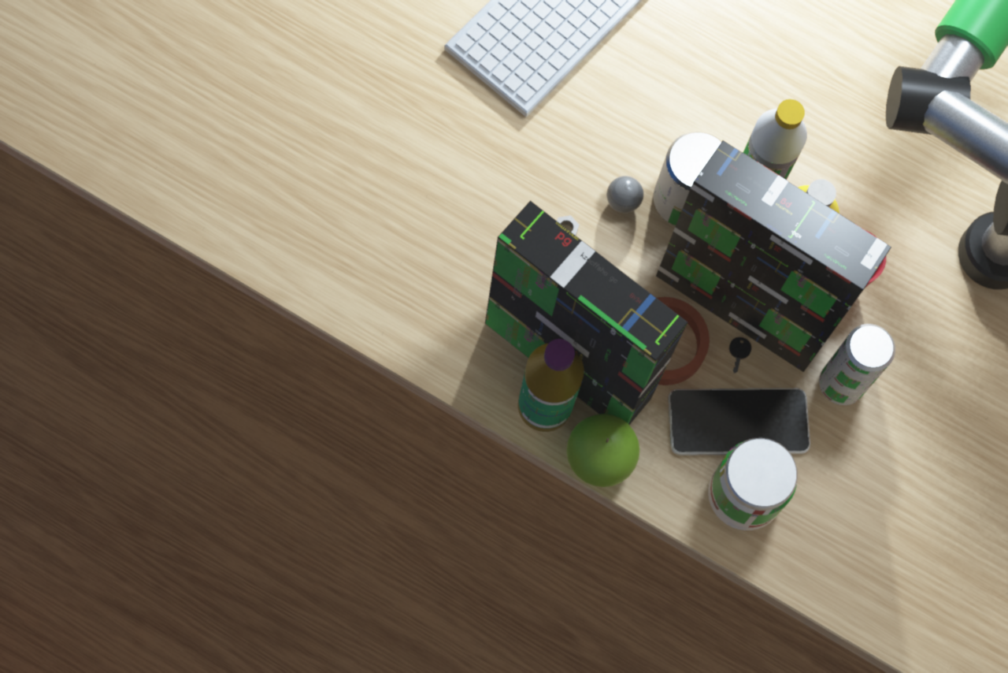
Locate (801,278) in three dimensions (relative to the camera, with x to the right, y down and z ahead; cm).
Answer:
(30.3, -5.9, 180.6)

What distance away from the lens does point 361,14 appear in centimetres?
211.1

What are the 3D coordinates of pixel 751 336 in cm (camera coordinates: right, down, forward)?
(28.0, 0.0, 200.3)

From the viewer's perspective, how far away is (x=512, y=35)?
6.874 ft

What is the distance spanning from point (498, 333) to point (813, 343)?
0.35 metres

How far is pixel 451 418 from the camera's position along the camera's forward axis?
2.82m

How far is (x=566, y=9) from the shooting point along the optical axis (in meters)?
2.11

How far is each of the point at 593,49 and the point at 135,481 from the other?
109.5cm

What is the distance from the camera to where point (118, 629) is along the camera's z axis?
268.2 cm

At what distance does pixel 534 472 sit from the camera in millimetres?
2797

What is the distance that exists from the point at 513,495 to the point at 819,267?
1.11m

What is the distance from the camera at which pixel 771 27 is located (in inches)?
84.17

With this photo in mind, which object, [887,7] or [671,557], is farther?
[671,557]

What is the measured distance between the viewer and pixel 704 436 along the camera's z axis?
6.432ft

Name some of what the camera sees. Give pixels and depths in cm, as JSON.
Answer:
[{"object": "phone", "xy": [736, 419], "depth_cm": 196.9}, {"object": "bottle", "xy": [779, 138], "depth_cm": 193.0}]

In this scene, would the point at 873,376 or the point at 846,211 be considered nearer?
the point at 873,376

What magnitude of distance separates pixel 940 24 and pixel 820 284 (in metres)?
0.31

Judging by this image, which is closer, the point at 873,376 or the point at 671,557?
the point at 873,376
